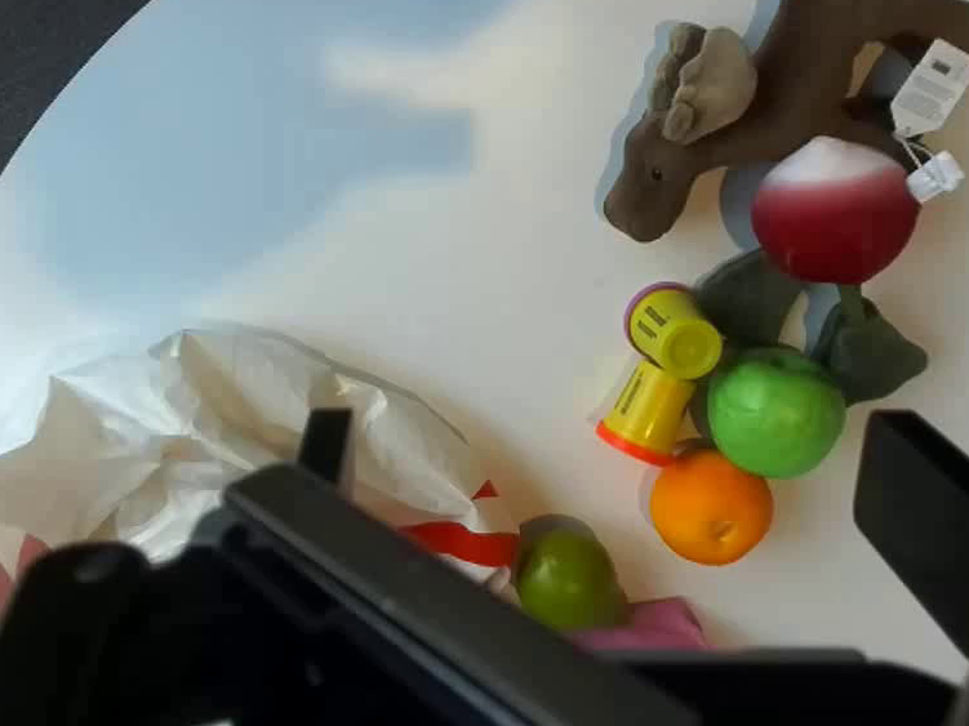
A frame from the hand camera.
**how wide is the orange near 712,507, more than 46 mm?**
yes

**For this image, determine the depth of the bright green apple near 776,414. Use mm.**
541 mm

